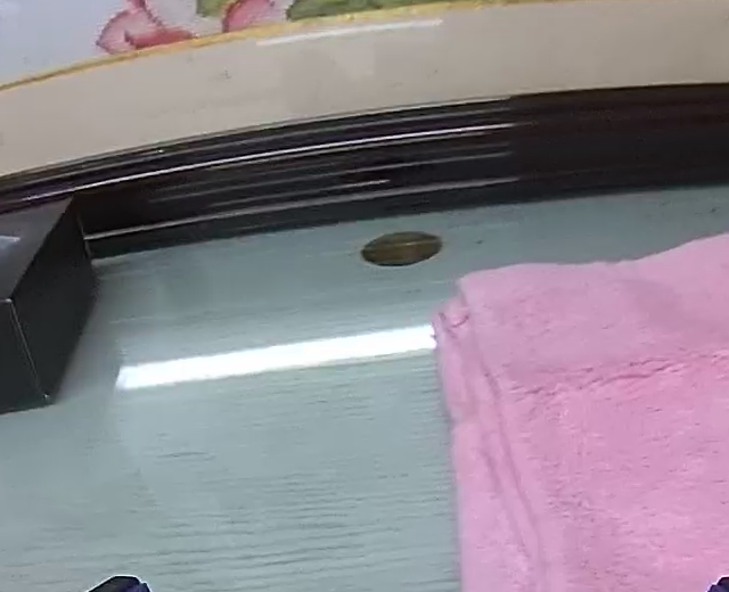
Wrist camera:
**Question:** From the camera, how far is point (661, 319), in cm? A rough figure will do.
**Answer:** 23 cm.

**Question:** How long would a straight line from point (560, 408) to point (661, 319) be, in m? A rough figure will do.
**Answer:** 0.05 m.

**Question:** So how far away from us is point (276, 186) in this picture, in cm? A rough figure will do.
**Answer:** 41 cm.

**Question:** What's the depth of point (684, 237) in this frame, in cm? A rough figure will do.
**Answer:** 35 cm.

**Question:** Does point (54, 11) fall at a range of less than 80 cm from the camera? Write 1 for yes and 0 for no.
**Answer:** 1

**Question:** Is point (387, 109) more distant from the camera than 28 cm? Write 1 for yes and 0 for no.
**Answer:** 1

